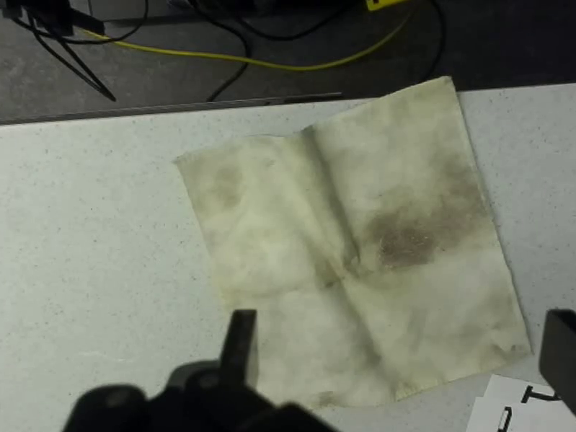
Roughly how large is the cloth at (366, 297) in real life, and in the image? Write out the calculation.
Real size ≈ 28.8 cm
Endpoints: (314, 125), (397, 398)
Apparent size = √((397 − 314)² + (398 − 125)²) = 285 px
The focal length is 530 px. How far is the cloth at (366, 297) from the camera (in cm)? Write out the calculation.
Depth = focal length × real size ÷ apparent size = 530 × 28.8 ÷ 285 = 53.6 cm
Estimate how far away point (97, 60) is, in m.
1.288
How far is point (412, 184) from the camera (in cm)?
48.7
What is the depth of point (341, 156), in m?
0.481
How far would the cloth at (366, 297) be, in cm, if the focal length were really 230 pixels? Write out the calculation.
Depth = focal length × real size ÷ apparent size = 230 × 28.8 ÷ 285 = 23.2 cm
